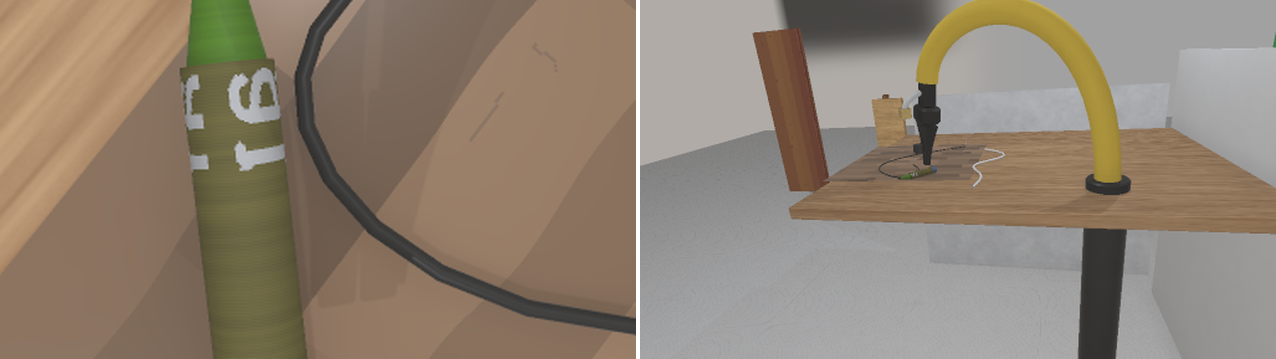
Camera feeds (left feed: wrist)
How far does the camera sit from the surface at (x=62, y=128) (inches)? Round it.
Around 6 in
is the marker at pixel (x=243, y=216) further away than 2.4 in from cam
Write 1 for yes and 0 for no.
1
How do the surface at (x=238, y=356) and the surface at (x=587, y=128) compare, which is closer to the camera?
The surface at (x=238, y=356)
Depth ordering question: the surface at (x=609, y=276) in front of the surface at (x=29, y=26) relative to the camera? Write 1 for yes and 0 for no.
0
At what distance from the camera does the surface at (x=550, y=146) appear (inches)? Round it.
Around 7 in
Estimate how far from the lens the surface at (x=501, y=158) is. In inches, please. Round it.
Around 6 in
